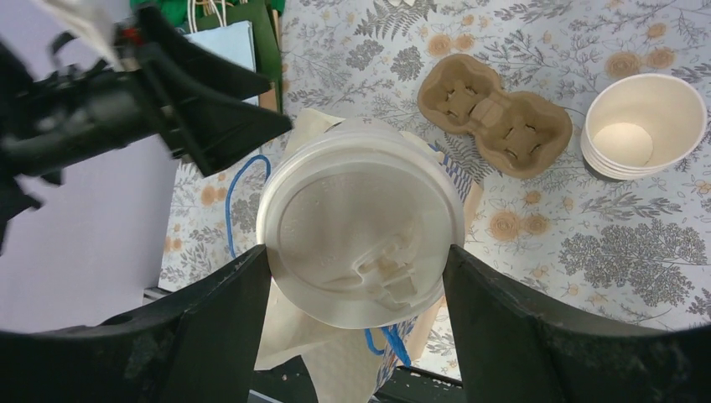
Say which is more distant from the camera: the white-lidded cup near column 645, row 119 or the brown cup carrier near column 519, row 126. The brown cup carrier
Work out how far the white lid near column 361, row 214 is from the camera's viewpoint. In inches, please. 5.5 in
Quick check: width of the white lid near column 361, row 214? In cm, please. 7.9 cm
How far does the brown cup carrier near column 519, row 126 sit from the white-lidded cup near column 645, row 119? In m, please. 0.159 m
